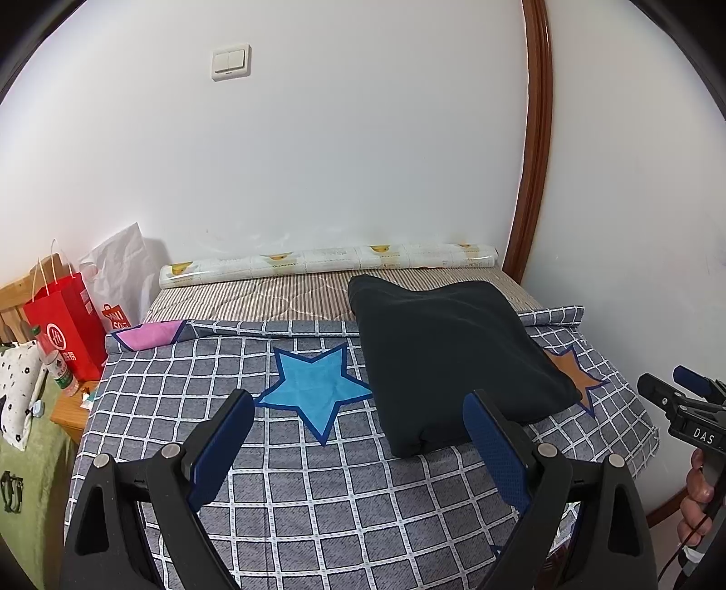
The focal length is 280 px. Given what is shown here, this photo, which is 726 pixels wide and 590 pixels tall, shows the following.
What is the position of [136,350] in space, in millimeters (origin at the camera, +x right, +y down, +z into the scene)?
(-396, 66, 380)

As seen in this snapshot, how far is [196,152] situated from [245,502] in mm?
682

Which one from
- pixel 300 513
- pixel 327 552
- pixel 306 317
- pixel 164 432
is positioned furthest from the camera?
pixel 306 317

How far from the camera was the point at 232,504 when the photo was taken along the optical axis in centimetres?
21.6

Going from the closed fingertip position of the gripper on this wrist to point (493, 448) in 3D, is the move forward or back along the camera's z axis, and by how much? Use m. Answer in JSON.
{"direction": "back", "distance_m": 0.050}

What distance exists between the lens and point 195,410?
1.021 feet

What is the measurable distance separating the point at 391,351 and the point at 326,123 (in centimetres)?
52.6

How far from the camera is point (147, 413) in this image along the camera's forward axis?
0.29 meters

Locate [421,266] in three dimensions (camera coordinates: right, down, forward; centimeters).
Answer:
(15.6, -11.7, 67.5)

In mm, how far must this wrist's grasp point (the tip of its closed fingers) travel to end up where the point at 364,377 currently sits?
259

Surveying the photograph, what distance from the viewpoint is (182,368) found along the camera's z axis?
0.37m

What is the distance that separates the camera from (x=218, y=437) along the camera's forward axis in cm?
7.6

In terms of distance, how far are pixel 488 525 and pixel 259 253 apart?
71.0cm

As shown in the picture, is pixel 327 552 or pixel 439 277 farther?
pixel 439 277

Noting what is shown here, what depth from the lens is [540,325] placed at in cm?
49.3

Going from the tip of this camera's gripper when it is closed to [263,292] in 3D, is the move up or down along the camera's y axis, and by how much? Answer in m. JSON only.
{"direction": "up", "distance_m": 0.079}

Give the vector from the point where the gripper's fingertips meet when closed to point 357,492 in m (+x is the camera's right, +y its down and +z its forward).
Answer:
(-0.001, 0.148, 0.114)

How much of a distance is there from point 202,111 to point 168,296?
43.7 cm

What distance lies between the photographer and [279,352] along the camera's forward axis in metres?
0.41

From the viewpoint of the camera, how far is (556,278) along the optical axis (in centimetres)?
63.2

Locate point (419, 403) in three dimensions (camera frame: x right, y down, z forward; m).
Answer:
(0.062, 0.092, 0.270)

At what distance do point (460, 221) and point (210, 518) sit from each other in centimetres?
82.5

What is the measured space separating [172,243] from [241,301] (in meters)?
0.30

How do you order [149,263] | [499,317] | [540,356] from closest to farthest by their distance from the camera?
[540,356] → [499,317] → [149,263]

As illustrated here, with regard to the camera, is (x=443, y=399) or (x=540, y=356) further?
(x=540, y=356)

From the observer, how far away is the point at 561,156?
511 mm
